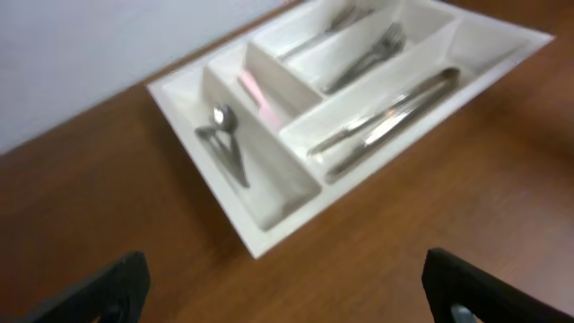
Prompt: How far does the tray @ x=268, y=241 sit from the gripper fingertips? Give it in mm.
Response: 173 millimetres

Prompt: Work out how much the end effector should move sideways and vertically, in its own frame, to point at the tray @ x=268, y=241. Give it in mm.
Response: 17 millimetres left, 108 millimetres down

